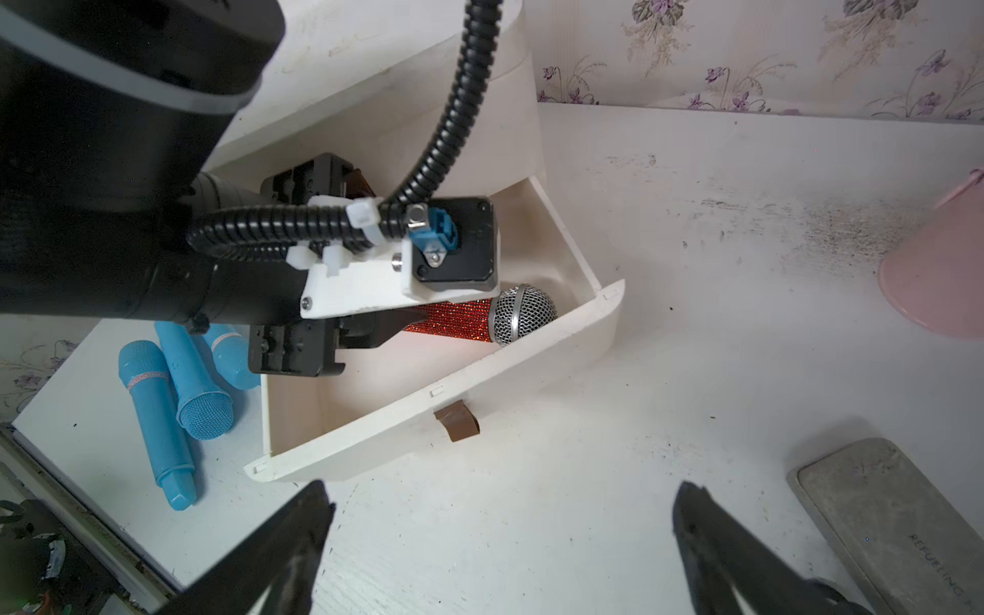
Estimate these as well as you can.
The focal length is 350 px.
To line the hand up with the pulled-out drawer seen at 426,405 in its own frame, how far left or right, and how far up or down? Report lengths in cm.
The sideways and vertical offset from the gripper's axis to the pulled-out drawer seen at 426,405 is 4.6 centimetres to the left and 6.4 centimetres down.
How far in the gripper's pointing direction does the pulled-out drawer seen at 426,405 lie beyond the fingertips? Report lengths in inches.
About 4.2 inches, forward only.
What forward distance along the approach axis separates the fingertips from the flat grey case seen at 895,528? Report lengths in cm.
About 8.1 centimetres.
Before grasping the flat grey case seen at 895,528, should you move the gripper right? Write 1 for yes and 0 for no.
1
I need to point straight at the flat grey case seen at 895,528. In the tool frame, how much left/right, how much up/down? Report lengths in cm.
In the end effector's frame, pointing the fingers straight at the flat grey case seen at 895,528 calls for a shift of 26.2 centimetres to the right and 13.6 centimetres down.
